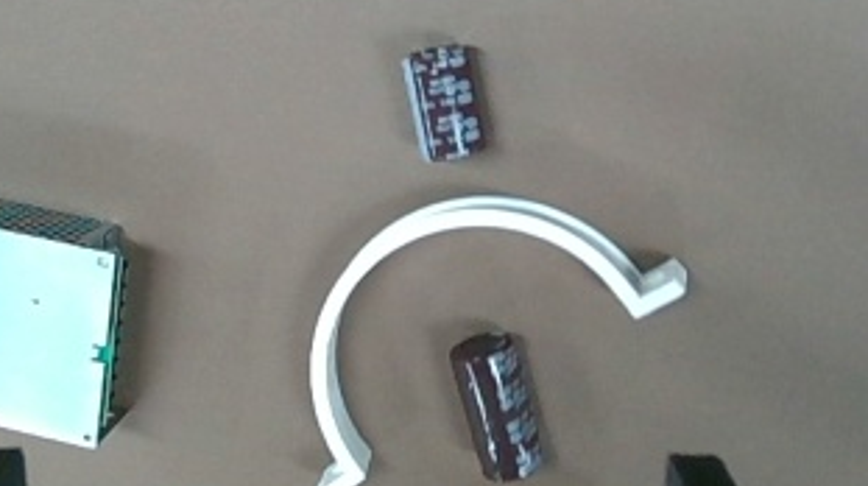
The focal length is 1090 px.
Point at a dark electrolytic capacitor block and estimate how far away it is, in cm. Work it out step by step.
Location: (489, 364)
Edges: (481, 337), (520, 480)
Size in pixels = sqrt((520 - 481)**2 + (480 - 337)**2) = 148 px
Actual size ~ 6.6 cm
Depth = focal length * actual size / size in pixels = 1090 * 6.6 / 148 = 48.6 cm
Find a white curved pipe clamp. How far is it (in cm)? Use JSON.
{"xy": [648, 289], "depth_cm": 47.3}
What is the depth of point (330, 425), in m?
0.500
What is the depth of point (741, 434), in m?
0.498
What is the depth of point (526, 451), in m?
0.487
